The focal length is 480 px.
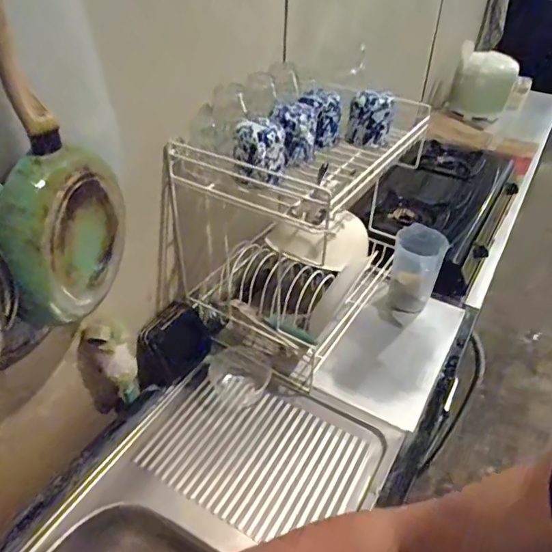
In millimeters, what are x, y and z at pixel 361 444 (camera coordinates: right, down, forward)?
(152, 299, 858)

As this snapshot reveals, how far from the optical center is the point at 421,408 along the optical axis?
2.936 ft

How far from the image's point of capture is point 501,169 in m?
1.63

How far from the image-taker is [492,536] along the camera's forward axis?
1.245ft

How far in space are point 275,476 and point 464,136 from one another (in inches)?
65.37

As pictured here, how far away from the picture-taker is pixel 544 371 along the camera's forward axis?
6.645 feet

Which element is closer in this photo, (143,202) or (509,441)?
(143,202)

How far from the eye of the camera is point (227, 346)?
3.138ft

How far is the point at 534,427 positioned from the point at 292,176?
1748 mm

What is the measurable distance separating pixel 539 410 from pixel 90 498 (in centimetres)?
181.5

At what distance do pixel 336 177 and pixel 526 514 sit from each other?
0.55 meters

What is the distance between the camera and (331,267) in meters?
0.97

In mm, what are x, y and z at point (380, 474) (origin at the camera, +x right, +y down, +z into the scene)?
(173, 327, 795)

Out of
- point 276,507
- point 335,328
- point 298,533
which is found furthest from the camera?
point 335,328

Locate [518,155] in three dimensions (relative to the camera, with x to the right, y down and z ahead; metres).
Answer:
(1.072, -0.532, 2.132)

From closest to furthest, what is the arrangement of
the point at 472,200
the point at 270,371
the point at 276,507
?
the point at 276,507, the point at 270,371, the point at 472,200

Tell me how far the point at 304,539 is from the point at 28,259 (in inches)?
15.33

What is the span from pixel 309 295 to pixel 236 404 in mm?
272

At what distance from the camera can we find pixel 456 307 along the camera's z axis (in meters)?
1.12

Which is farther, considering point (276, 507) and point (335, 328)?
point (335, 328)

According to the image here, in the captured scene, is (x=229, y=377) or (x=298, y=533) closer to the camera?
(x=298, y=533)

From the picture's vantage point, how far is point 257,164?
727 millimetres

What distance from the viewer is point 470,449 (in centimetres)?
196.8
